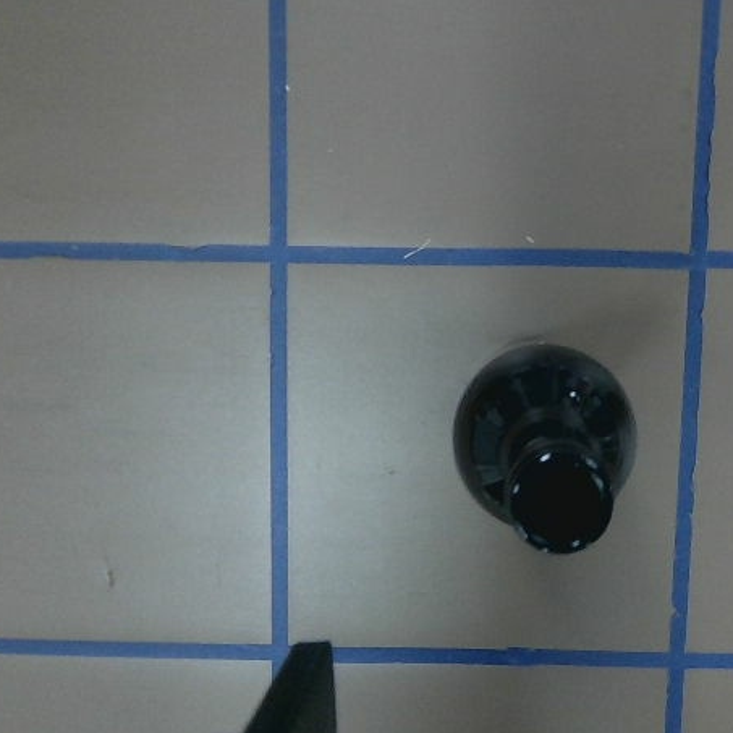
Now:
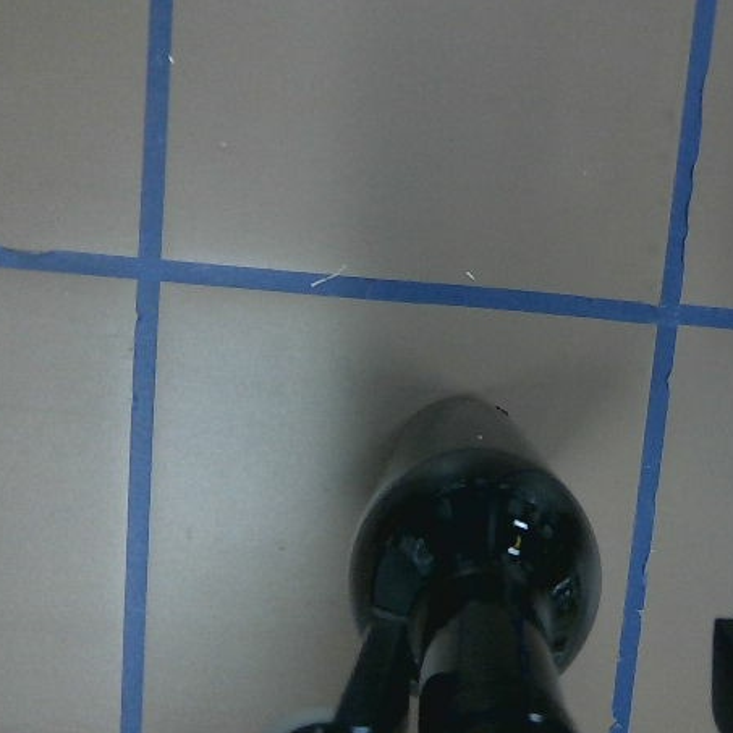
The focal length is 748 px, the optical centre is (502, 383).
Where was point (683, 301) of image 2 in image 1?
[710, 248]
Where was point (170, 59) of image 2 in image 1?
[286, 88]
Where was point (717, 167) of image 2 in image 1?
[730, 134]
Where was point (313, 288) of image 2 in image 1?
[405, 260]
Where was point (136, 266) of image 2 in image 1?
[268, 252]
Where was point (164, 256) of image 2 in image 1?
[289, 243]
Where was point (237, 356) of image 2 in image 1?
[348, 318]
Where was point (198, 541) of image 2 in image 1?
[325, 469]
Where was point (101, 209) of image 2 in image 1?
[239, 209]
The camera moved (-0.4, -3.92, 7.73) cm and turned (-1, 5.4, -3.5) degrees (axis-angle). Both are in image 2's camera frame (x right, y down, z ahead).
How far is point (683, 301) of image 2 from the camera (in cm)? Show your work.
Same point in image 1: (710, 248)
Lens distortion: small
Without the rotation = (710, 248) rotated by (1, -5.4, 3.5) degrees = (644, 248)
Disparity in y = 248 - 301 = -53 px
Pixels from centre = 248 - 383 = -135 px
Depth = (focal length * move down - pixels from centre * move ahead) / disparity = (748 * (-3.92) - (-135) * 7.73) / (-53) = (-2932.16 - (-1043.55)) / (-53) = -1888.61 / (-53) = 35.6 cm
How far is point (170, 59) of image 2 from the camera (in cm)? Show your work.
Same point in image 1: (286, 88)
Lens distortion: small
Without the rotation = (286, 88) rotated by (1, -5.4, 3.5) degrees = (225, 48)
Disparity in x = 225 - 170 = 55 px
Pixels from centre = 225 - 502 = -277 px
Depth = (focal length * move right - pixels from centre * move ahead) / disparity = (748 * (-0.4) - (-277) * 7.73) / 55 = (-299.2 - (-2141.21)) / 55 = 1842.01 / 55 = 33.5 cm
